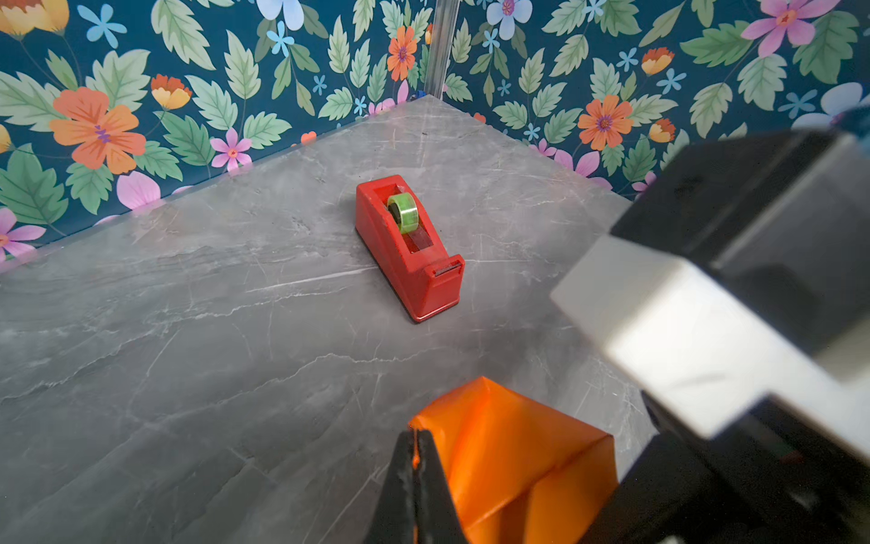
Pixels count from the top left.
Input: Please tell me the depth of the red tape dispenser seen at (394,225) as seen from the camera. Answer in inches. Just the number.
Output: 13
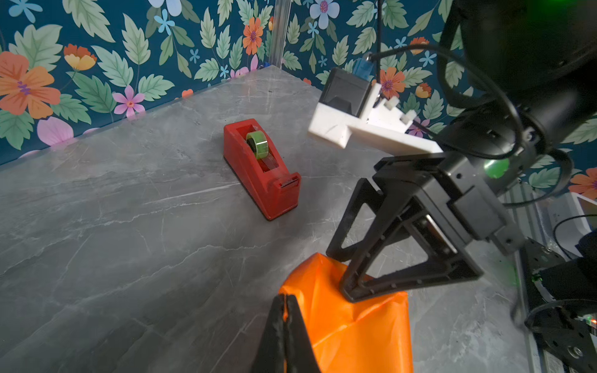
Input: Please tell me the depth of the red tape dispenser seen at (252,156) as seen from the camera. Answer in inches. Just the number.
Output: 12
